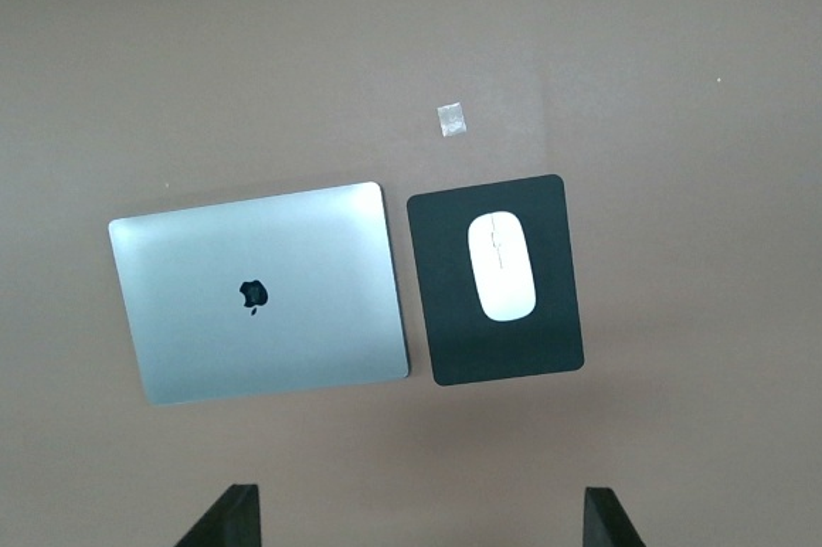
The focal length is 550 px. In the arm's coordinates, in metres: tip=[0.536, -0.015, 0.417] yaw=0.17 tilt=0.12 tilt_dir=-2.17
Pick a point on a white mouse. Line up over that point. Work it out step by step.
White mouse: at (502, 271)
Where the gripper would land: (482, 280)
Offset right in the image ≈ 0.021 m
Offset up in the image ≈ 0.010 m
Image right, in the arm's axes = (cos(yaw), sin(yaw)) = (cos(0.17), sin(0.17)) = (0.986, 0.169)
Image up, in the arm's axes = (-sin(yaw), cos(yaw)) = (-0.169, 0.986)
Move = offset right × image right + offset up × image up = 0.021 × (0.986, 0.169) + 0.010 × (-0.169, 0.986) = (0.019, 0.013) m
Goal = tip + move = (0.536, -0.015) + (0.019, 0.013) = (0.555, -0.002) m
Length of the move = √(0.019² + 0.013²) = 0.023 m
Lined up already (within 0.02 m)? 0.023 ≥ 0.02, so no
